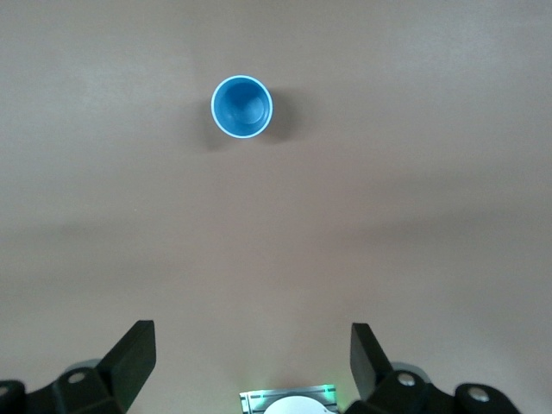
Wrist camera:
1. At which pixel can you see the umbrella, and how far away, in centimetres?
I'd need a view that shows the umbrella, and this one doesn't.
